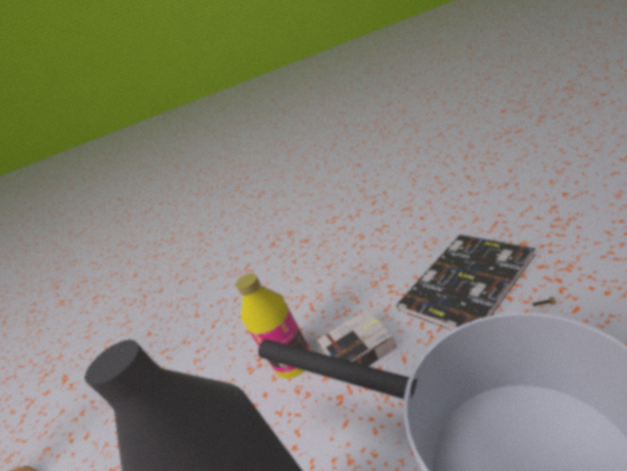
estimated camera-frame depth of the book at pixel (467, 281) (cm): 59.4
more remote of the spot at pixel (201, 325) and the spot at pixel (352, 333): spot at pixel (201, 325)
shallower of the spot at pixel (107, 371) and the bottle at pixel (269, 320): spot at pixel (107, 371)
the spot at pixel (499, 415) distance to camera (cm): 41.8
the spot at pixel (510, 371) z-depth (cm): 42.9
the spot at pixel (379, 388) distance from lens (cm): 37.7
